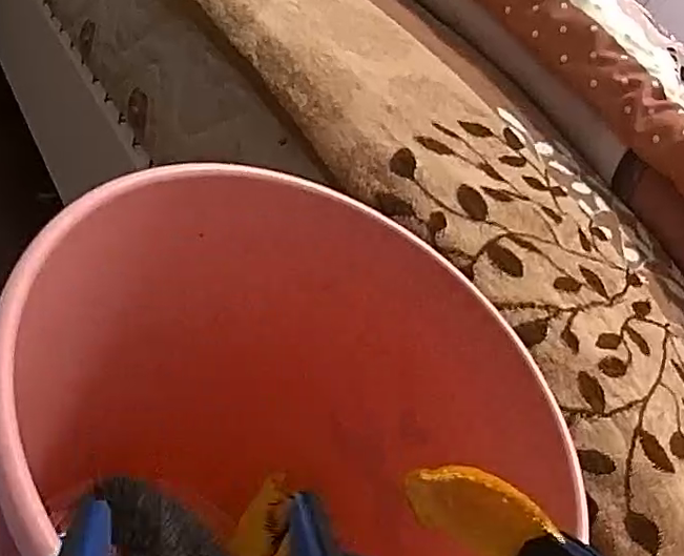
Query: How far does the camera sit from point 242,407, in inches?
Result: About 13 in from the camera.
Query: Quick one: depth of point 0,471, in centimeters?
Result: 13 cm, roughly.
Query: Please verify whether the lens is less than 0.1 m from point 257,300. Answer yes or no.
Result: No
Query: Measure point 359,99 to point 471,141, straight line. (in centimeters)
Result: Straight line: 9 cm.
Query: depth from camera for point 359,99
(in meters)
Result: Around 0.44 m.
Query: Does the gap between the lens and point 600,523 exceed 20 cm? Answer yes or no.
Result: Yes
